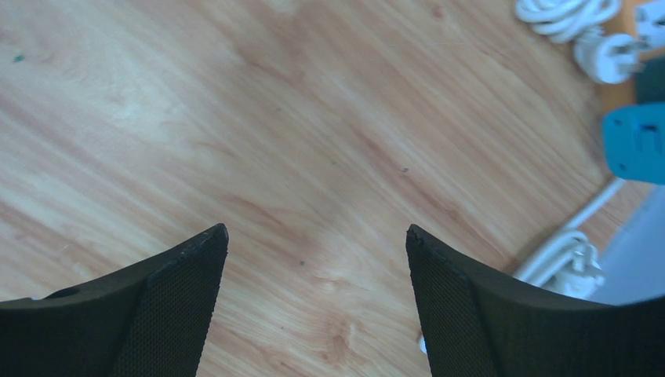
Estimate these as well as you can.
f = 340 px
(1) Which has more distance from the camera: point (504,91) or point (70,200)?
Solution: Point (504,91).
(2) How far is point (514,265) from where the picture was taken (centimetres)?
Solution: Approx. 30 cm.
(3) Is the gap between the camera and point (324,312) smaller than 20 cm?
Solution: No.
(4) quick check: point (367,36) or point (518,194) closer to cam?
Solution: Point (367,36).
(5) Point (372,203) and point (367,36): distance (centimetres)?
Solution: Approx. 13 cm.
(6) how about point (372,203), is it farther than 11 cm from the camera
Solution: Yes.
